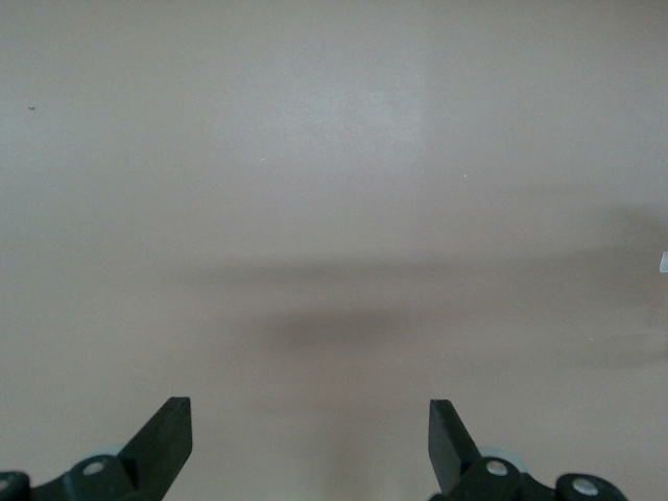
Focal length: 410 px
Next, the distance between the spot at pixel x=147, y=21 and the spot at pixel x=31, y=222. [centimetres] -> 31.8cm
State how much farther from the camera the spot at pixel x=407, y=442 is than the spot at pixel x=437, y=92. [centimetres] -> 9.6cm
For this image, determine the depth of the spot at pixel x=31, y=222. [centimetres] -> 56.1cm
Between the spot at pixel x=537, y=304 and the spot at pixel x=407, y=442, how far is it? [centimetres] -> 28.5cm
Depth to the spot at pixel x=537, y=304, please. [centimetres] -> 58.0cm
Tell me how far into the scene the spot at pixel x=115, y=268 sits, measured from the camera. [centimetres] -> 57.3cm
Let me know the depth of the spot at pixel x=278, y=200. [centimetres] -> 55.4cm
